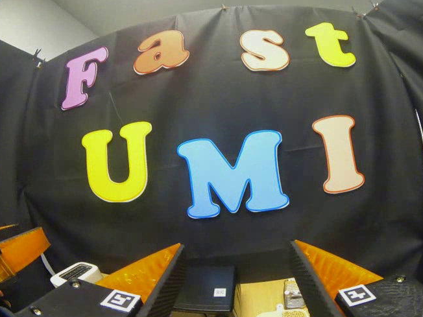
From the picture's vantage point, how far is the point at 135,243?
68.2 centimetres

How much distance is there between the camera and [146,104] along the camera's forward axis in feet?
2.324

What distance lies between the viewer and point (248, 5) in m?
0.748

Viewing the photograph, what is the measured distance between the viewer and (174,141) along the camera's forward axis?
2.271 ft

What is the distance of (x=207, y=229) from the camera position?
0.664m

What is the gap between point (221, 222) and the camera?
0.659 metres

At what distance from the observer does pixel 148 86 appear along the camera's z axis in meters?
0.716

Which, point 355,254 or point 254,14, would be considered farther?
point 254,14

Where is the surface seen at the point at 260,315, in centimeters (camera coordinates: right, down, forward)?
(13.2, 54.5, 44.8)

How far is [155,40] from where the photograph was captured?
736mm

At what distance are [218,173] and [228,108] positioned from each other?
0.246m

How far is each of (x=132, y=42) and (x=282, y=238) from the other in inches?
42.34

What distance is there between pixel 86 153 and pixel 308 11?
4.029 ft

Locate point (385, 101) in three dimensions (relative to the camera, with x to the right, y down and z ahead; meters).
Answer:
(0.661, -0.255, 0.561)

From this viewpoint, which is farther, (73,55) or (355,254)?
(73,55)

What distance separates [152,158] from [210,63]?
1.454ft

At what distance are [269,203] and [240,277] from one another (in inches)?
13.92

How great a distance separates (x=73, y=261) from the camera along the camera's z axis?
0.636m

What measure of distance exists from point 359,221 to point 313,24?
3.201 ft

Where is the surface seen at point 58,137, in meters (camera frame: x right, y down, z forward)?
(-0.676, -0.105, 0.728)
